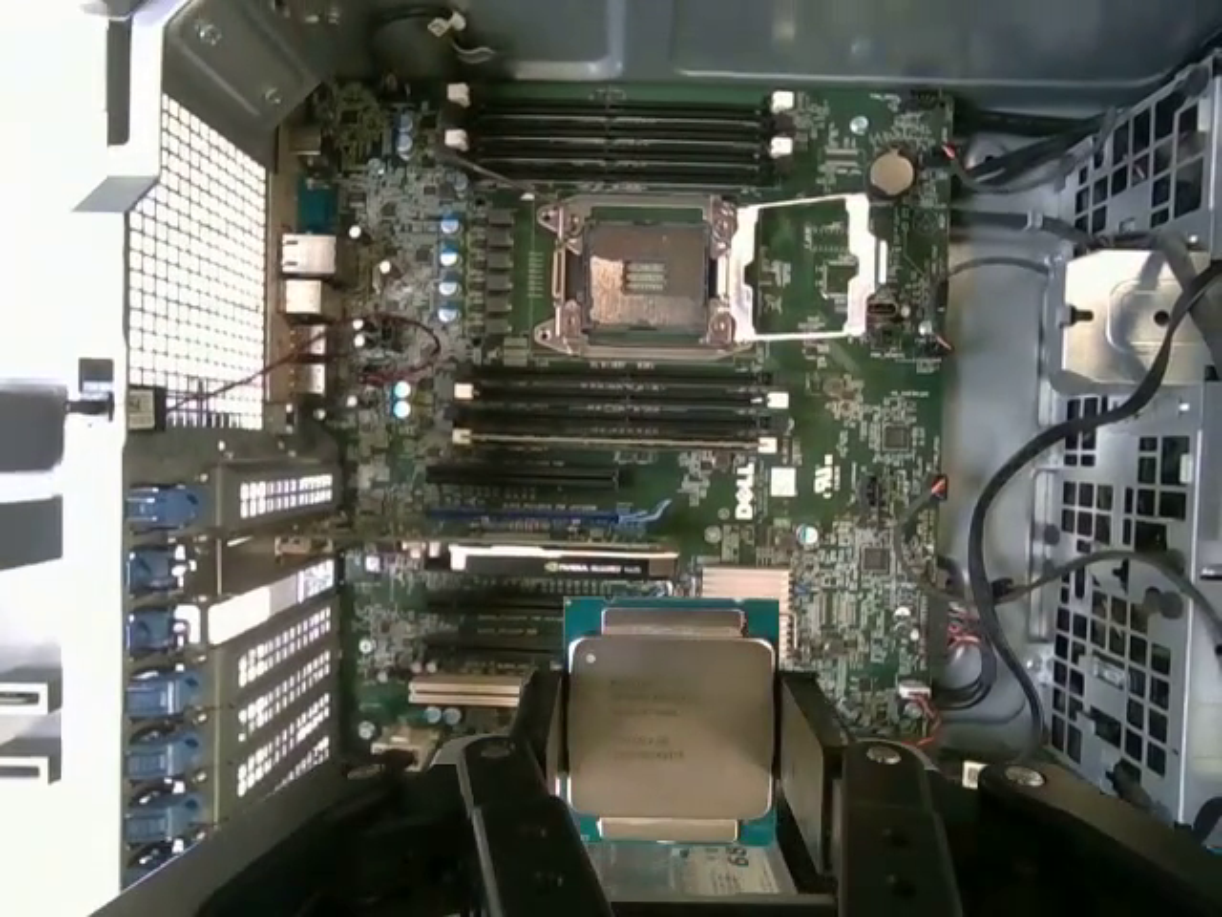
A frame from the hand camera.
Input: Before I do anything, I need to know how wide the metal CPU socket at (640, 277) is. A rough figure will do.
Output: approximately 6 cm
